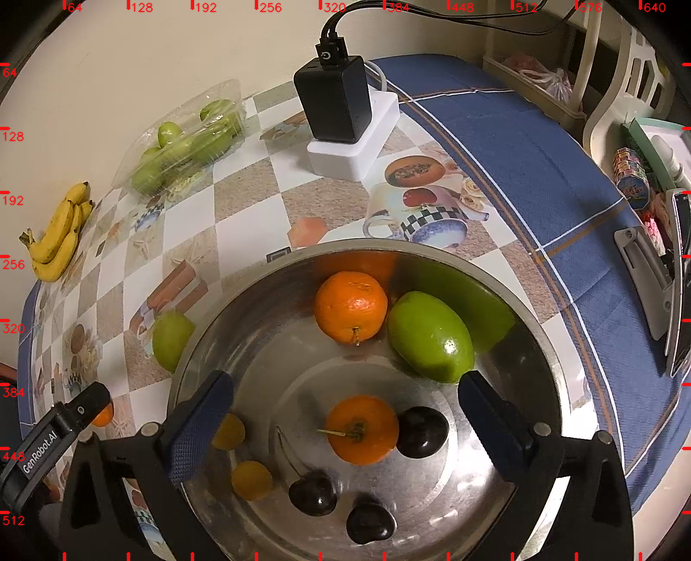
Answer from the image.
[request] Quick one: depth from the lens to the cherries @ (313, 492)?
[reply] roughly 4.5 inches
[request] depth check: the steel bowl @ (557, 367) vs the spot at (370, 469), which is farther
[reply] the spot at (370, 469)
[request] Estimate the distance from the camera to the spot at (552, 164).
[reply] roughly 7.1 inches
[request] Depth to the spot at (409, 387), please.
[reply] roughly 5.6 inches
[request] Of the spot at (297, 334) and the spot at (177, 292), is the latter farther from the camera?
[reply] yes
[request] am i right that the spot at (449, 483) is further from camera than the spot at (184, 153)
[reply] no
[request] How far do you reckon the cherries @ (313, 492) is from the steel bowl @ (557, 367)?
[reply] roughly 5.7 inches
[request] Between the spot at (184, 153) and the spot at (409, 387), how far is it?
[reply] roughly 12.0 inches
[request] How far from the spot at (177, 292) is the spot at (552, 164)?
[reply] roughly 14.9 inches
